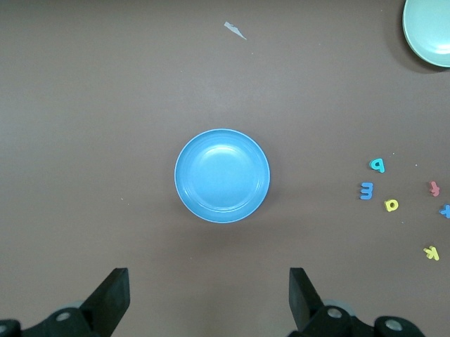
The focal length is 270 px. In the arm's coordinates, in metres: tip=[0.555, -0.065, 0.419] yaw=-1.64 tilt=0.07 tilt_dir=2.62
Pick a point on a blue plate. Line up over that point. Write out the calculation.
Blue plate: at (222, 172)
Going straight down, the gripper lands at: (228, 170)
Offset right in the image: about -0.013 m
Offset up in the image: about -0.002 m
Image right, in the arm's axes = (cos(yaw), sin(yaw)) = (cos(-1.64), sin(-1.64)) = (-0.069, -0.998)
Image up, in the arm's axes = (-sin(yaw), cos(yaw)) = (0.998, -0.069)
Move = offset right * image right + offset up * image up = -0.013 * (-0.069, -0.998) + (-0.002) * (0.998, -0.069) = (-0.001, 0.013) m
Target = tip + move = (0.555, -0.065) + (-0.001, 0.013) = (0.554, -0.052) m
Length of the move = sqrt((-0.001)^2 + 0.013^2) = 0.013 m
Lined up before moving (within 0.02 m)? 0.013 < 0.02, so yes
